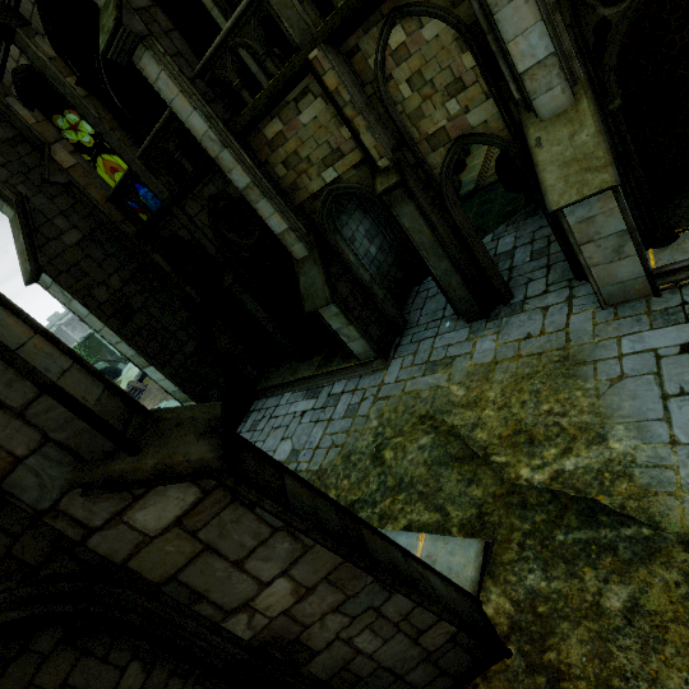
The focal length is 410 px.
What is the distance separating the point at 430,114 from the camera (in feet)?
24.9

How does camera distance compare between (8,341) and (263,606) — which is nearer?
(8,341)

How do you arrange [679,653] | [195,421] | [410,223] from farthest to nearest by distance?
1. [410,223]
2. [679,653]
3. [195,421]

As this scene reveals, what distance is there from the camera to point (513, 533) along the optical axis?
5.77 meters

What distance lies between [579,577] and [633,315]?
15.3 ft

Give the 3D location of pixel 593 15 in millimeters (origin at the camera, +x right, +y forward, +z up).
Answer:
(3557, 6064, 4703)

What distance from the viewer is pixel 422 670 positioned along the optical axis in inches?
171

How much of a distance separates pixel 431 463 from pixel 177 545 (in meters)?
5.37

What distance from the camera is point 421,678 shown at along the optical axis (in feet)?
14.4

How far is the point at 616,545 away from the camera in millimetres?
4972

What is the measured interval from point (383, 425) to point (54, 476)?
7360mm

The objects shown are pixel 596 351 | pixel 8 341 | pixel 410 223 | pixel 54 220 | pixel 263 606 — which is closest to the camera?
pixel 8 341

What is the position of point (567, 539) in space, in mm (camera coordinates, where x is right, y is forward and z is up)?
(2833, 5368, -2494)

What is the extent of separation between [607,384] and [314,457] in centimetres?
636

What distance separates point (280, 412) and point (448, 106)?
9.34 metres

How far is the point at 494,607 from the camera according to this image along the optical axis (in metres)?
5.14

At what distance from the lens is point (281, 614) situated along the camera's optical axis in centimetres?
358

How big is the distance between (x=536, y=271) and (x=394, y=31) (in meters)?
6.03

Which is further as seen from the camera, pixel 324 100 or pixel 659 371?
pixel 324 100

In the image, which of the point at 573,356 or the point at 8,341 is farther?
the point at 573,356

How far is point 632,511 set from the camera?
5.25 meters

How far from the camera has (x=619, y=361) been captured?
6.91 m

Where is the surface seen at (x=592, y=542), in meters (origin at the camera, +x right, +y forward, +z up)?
(3.02, 5.15, -2.43)
